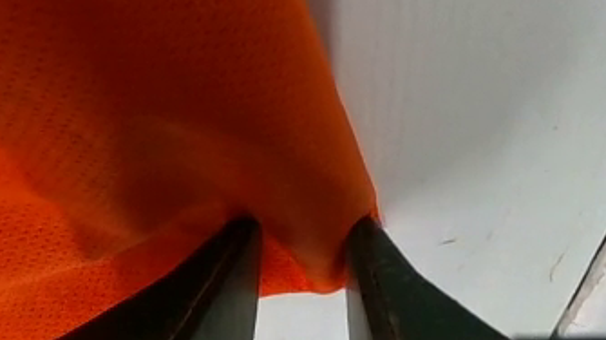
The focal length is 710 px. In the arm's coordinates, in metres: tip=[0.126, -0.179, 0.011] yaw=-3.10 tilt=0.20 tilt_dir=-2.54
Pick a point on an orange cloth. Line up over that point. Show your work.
Orange cloth: pixel (38, 53)
Where the gripper would land: (301, 226)
Offset right in the picture: about -0.038 m
Offset up in the picture: about 0.056 m
Picture right, in the arm's axes = (cos(yaw), sin(yaw)) = (cos(-3.10), sin(-3.10)) = (-0.999, -0.042)
Picture up, in the arm's axes = (-sin(yaw), cos(yaw)) = (0.042, -0.999)
Move = offset right * picture right + offset up * picture up = -0.038 * (-0.999, -0.042) + 0.056 * (0.042, -0.999) = (0.040, -0.054) m
Target = tip + move = (0.126, -0.179) + (0.040, -0.054) = (0.166, -0.233) m
Length of the move = sqrt(0.040^2 + (-0.054)^2) = 0.067 m
Already lined up (within 0.02 m)? 0.067 >= 0.02, so no
